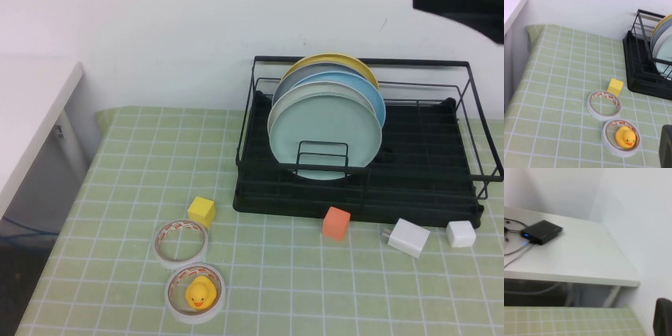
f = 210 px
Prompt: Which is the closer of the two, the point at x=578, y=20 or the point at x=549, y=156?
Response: the point at x=549, y=156

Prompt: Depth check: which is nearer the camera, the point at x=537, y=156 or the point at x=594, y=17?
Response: the point at x=537, y=156

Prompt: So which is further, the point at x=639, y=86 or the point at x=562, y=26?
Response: the point at x=562, y=26

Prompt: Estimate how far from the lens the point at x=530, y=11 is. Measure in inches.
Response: 31.8 inches

